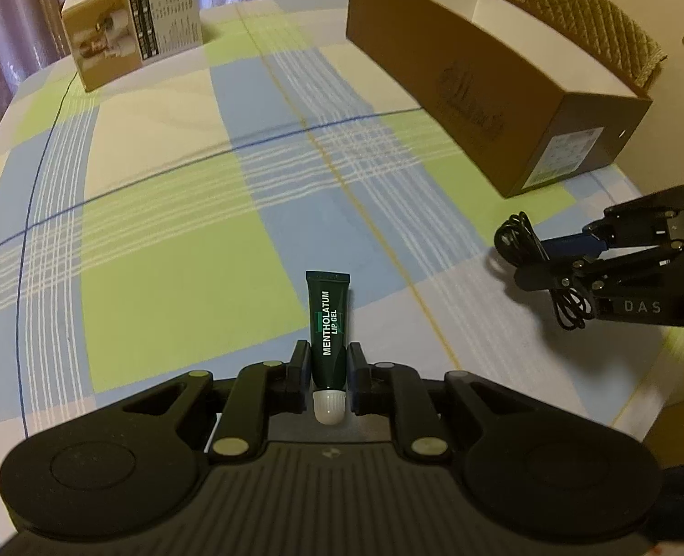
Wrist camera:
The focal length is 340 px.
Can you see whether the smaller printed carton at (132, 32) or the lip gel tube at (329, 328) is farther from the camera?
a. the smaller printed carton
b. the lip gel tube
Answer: a
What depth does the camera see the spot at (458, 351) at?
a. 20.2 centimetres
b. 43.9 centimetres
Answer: a
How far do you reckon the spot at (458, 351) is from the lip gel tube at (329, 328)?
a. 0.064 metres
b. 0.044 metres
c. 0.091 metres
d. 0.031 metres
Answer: c
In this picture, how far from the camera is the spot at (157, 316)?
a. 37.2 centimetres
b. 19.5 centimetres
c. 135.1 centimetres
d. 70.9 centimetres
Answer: b
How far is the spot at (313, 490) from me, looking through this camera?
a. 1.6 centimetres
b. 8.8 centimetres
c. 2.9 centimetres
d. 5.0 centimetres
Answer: d
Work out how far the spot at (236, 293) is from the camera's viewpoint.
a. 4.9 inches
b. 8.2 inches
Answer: b
